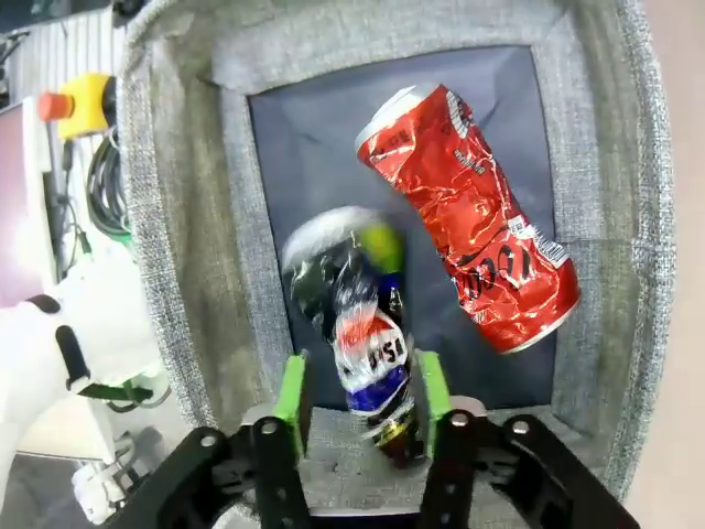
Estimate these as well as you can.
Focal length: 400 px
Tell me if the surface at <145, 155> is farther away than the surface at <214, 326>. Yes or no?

no

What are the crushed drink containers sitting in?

A grey fabric-lined bin

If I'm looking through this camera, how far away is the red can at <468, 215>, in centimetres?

16.4 cm

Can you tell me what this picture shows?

A black gripper with green finger pads reaches toward a crumpled Pepsi bottle beside a dented red can in a grey fabric bin.

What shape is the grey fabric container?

Rectangular with rounded corners

